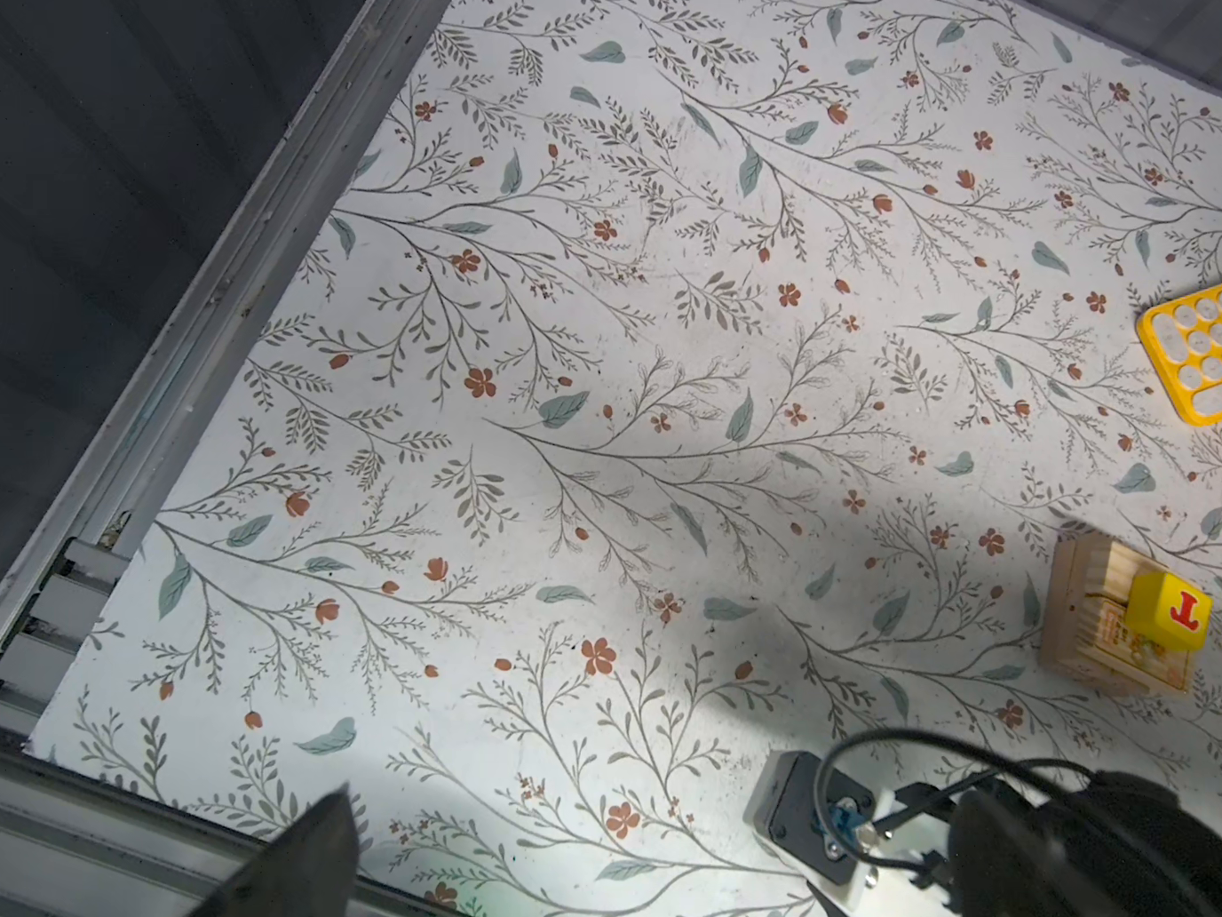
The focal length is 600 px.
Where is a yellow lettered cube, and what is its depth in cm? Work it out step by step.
Location: (1168, 611)
Edge pixels: (1161, 647), (1176, 576)
Apparent size = sqrt((1176 - 1161)**2 + (647 - 576)**2) = 73 px
True size ~ 3.7 cm
Depth = focal length * true size / apparent size = 600 * 3.7 / 73 = 30.4 cm
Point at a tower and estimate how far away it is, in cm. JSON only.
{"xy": [1113, 632], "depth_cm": 33.0}
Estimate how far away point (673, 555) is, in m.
0.348
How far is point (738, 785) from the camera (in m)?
0.324
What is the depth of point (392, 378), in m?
0.348
